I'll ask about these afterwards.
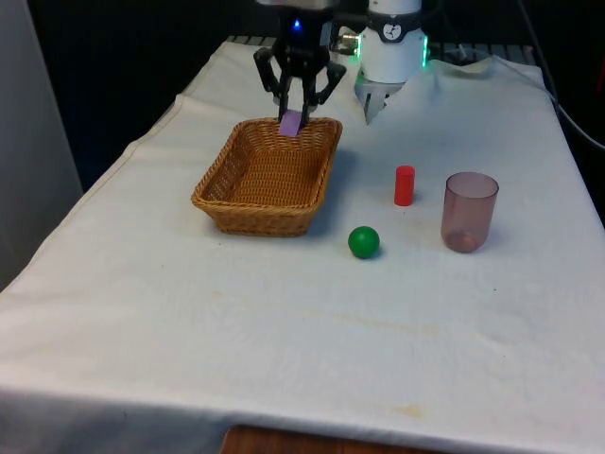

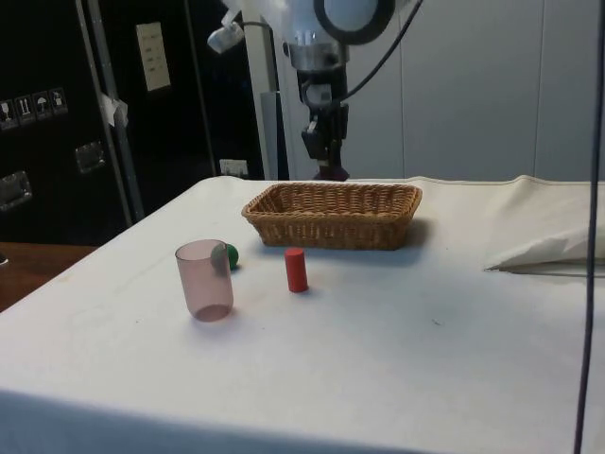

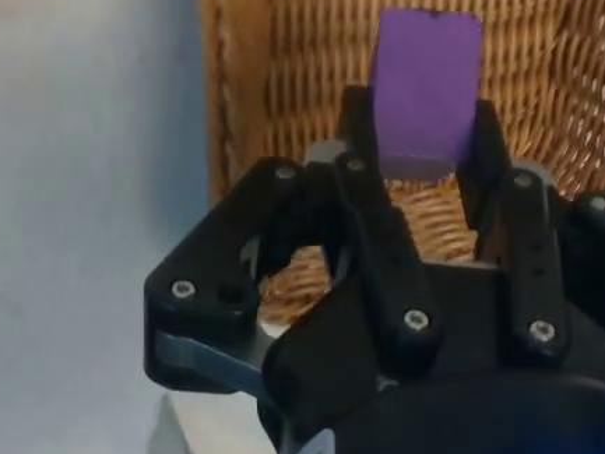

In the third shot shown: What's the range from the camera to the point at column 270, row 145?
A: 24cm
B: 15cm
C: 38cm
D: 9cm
C

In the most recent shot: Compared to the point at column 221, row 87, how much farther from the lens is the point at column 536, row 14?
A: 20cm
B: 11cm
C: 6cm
C

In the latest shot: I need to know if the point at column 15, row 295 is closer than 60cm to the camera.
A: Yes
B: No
A

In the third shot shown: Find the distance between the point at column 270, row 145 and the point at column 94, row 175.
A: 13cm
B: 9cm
B

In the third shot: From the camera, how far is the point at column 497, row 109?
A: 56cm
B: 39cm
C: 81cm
B

